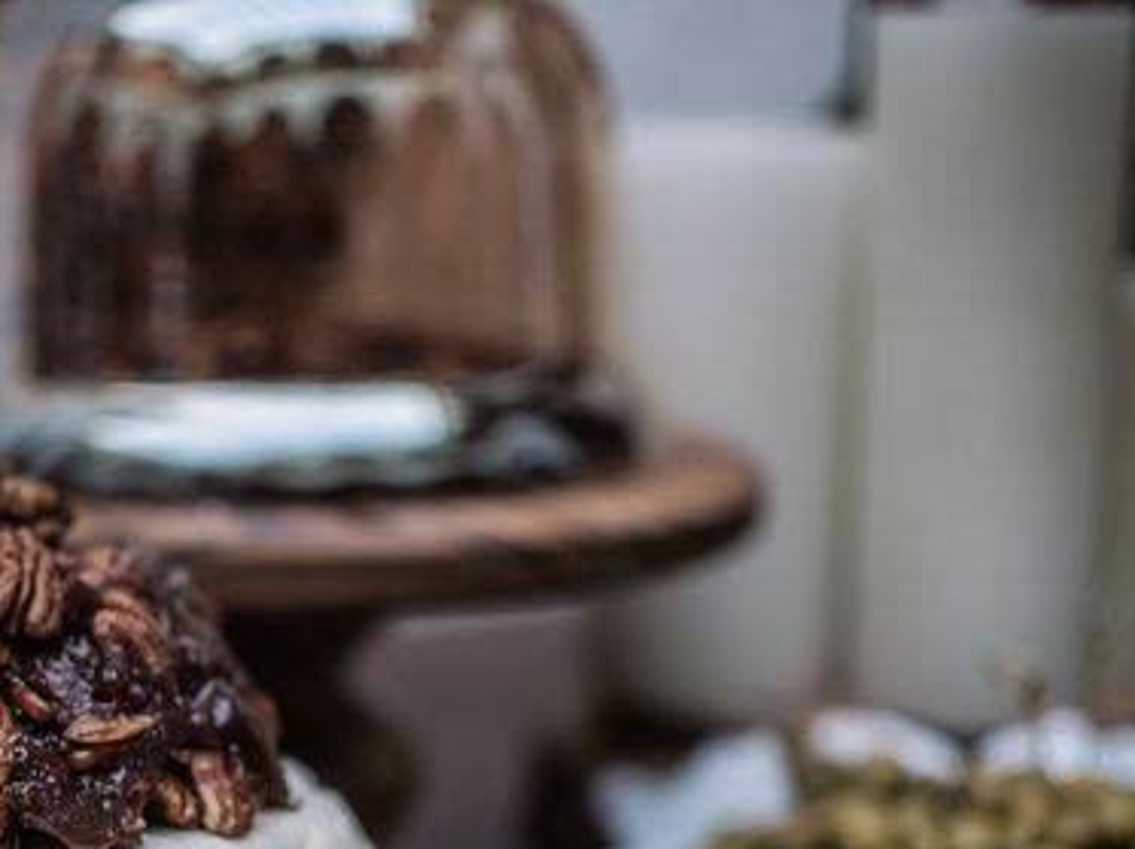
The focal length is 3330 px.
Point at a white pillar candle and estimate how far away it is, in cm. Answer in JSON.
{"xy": [750, 387], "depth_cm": 106.2}
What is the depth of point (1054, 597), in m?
0.985
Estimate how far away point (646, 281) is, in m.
1.072
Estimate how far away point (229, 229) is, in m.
0.984
